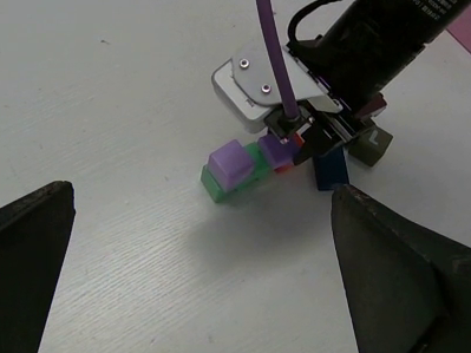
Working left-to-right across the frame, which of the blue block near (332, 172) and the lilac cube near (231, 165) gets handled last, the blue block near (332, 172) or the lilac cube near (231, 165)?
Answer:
the blue block
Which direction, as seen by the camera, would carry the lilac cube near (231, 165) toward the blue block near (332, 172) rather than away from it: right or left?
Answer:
right
